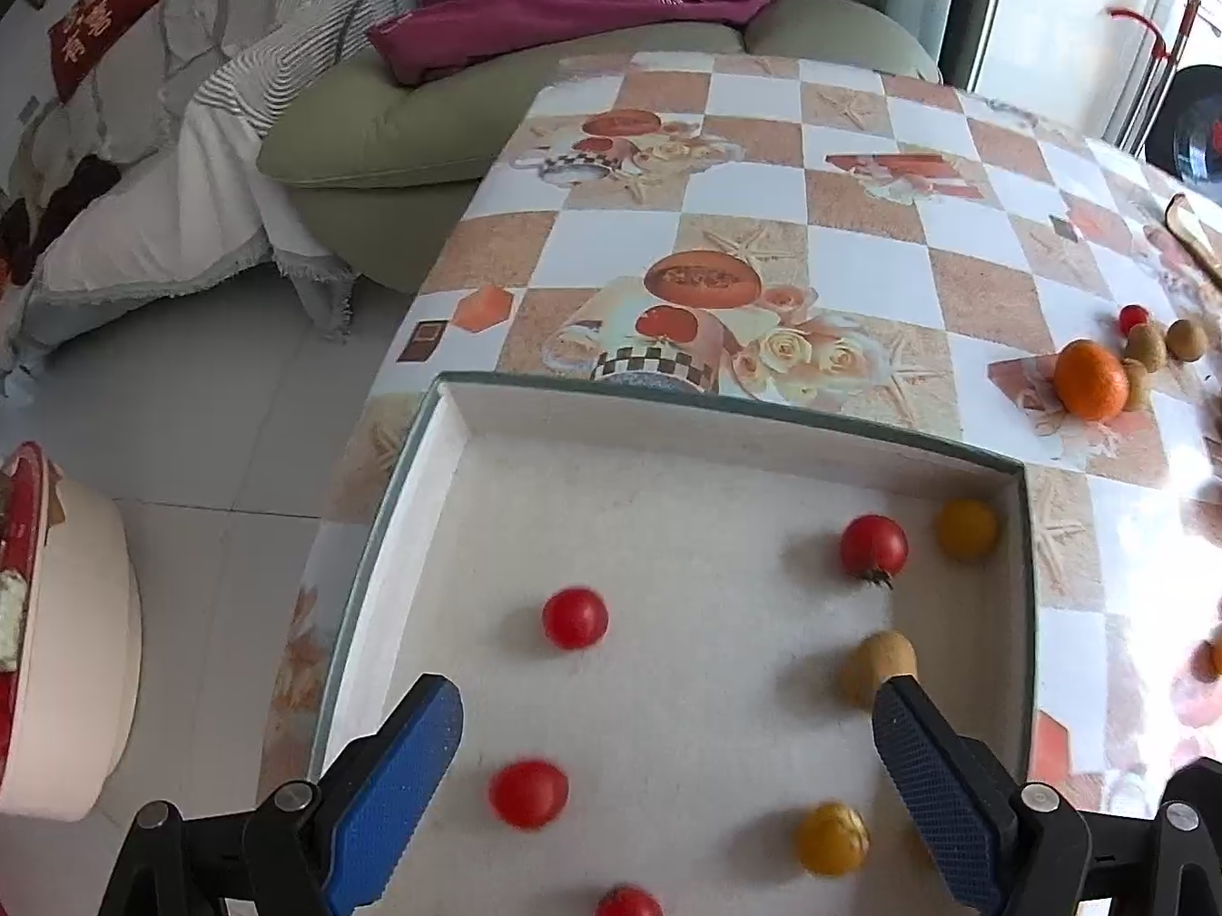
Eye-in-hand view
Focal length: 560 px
Tell me if the red tomato seen at (572, 620) would slide into a 0.048 m opening without touching the sides.

Yes.

What distance is the shallow white tray seen at (694, 735) from the camera at?

Somewhere near 0.164 m.

i need the depth for the red tomato seen at (572, 620)

I'd say 0.164 m.

